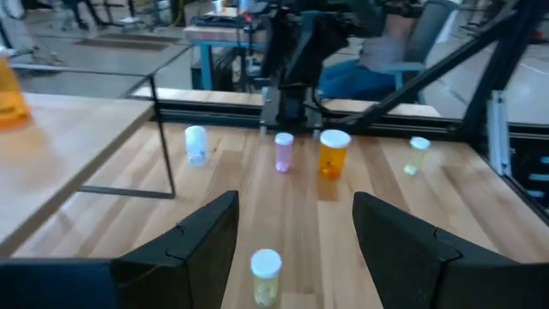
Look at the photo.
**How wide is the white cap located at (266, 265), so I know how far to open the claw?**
28 mm

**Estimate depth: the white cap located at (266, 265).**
246 mm

